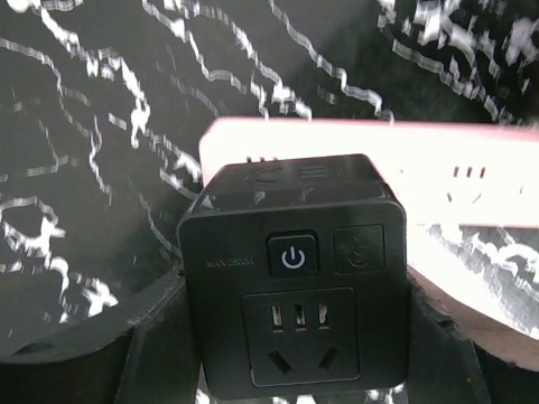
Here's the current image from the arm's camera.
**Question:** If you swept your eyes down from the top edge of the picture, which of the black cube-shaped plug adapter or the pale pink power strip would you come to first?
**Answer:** the pale pink power strip

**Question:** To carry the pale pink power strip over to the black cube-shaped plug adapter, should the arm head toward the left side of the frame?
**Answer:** yes

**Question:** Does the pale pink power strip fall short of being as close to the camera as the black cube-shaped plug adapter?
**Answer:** yes

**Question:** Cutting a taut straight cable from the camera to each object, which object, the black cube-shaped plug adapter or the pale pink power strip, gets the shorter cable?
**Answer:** the black cube-shaped plug adapter

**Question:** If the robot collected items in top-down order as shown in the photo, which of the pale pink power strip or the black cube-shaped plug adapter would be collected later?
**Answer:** the black cube-shaped plug adapter

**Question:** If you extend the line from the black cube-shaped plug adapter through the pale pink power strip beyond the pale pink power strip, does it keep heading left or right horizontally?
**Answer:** right

